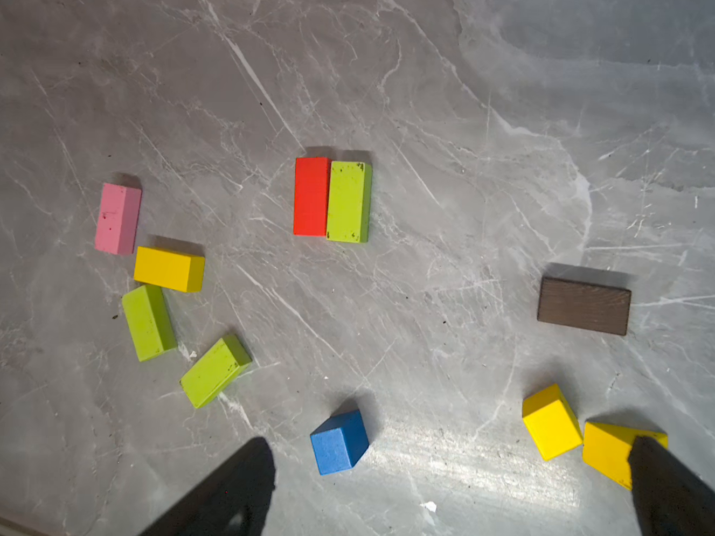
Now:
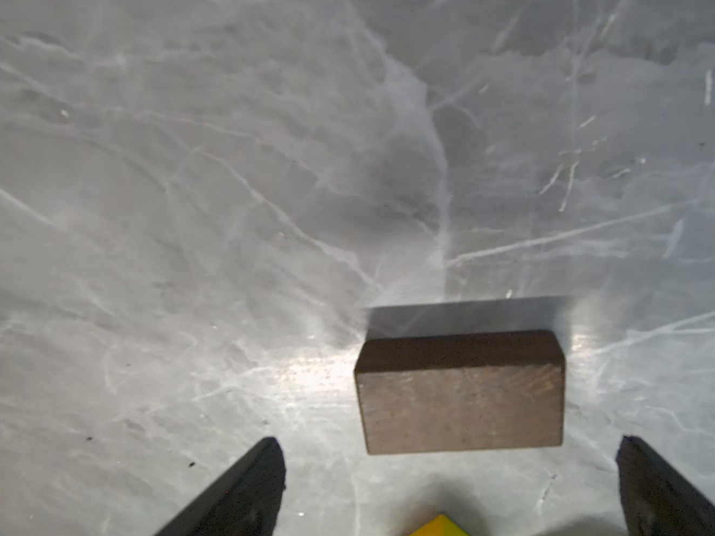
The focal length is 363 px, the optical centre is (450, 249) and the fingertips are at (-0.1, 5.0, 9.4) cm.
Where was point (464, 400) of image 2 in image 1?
[584, 301]
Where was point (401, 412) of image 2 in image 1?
[557, 301]
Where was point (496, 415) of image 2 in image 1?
[597, 312]
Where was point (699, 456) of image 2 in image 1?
[697, 380]
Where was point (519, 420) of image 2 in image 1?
[607, 317]
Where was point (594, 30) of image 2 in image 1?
[652, 176]
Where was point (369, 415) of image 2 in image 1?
[544, 298]
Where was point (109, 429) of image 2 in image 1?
[417, 295]
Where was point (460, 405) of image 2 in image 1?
[582, 303]
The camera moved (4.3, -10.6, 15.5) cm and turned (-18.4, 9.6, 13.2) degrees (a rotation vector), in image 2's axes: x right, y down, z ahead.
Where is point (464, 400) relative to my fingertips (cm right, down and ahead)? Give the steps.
Same point in image 1: (584, 301)
Lens distortion: small
Without the rotation = (584, 301) rotated by (18.4, -9.6, -13.2) degrees = (515, 160)
Parallax in y = 160 − 400 = -240 px
Pixels from centre = 160 − 249 = -89 px
Depth = (focal length × move down − pixels from centre × move ahead) / parallax = (363 × (-10.6) − (-89) × 15.5) / (-240) = (-3847.8 − (-1379.5)) / (-240) = -2468.3 / (-240) = 10.3 cm
Right of the camera ≈ 0.4 cm
Down from the camera ≈ 4.0 cm
From the fingertips = (right, down, depth) − fingertips = (0.4, 4.0, 10.3) − (-0.1, 5.0, 9.4) = (0.5, -1.0, 0.9) cm
Between the fingers? maybe
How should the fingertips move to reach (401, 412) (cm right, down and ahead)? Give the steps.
Same point in image 1: (557, 301)
Lens distortion: small
Without the rotation = (557, 301) rotated by (18.4, -9.6, -13.2) degrees = (490, 166)
Parallax in y = 166 − 412 = -246 px
Pixels from centre = 166 − 249 = -83 px
Depth = (focal length × move down − pixels from centre × move ahead) / parallax = (363 × (-10.6) − (-83) × 15.5) / (-246) = (-3847.8 − (-1286.5)) / (-246) = -2561.3 / (-246) = 10.4 cm
Right of the camera ≈ -1.4 cm
Down from the camera ≈ 4.4 cm
From the fingertips = (right, down, depth) − fingertips = (-1.4, 4.4, 10.4) − (-0.1, 5.0, 9.4) = (-1.3, -0.6, 1.0) cm
Between the fingers? maybe
